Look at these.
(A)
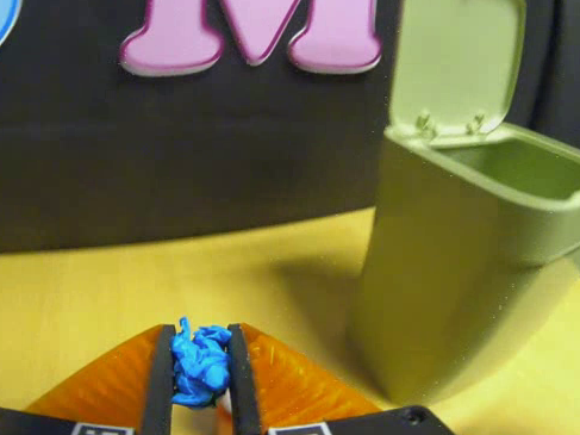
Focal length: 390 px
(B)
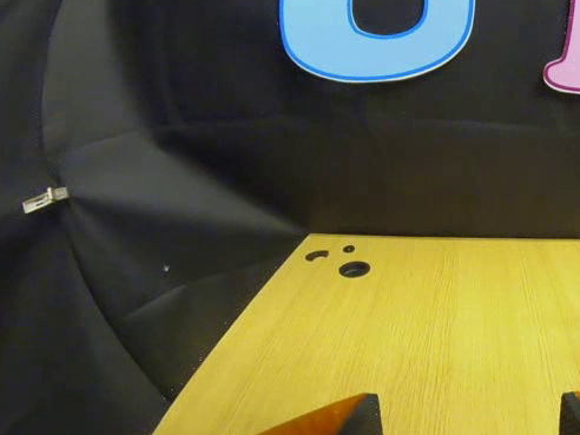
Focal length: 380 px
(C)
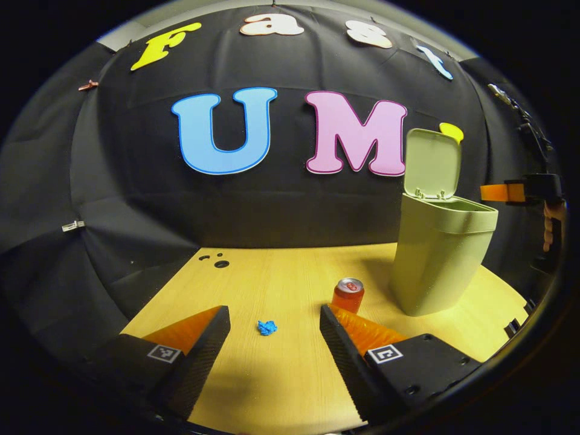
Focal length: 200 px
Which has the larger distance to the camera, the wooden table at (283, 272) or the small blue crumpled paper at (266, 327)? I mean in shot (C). the wooden table
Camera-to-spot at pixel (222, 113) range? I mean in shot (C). 47.9 centimetres
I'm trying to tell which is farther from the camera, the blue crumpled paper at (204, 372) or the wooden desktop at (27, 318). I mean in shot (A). the wooden desktop
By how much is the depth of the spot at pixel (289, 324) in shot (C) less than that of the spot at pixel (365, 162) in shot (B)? 25.3 centimetres
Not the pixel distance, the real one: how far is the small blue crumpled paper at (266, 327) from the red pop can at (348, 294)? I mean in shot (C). 17.9 centimetres
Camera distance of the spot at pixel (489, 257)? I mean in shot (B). 57.4 centimetres
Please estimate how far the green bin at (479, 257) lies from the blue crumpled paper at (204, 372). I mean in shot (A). 21.3 centimetres
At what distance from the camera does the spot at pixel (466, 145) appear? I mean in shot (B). 52.7 centimetres
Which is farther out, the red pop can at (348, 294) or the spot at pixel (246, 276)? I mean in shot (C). the spot at pixel (246, 276)
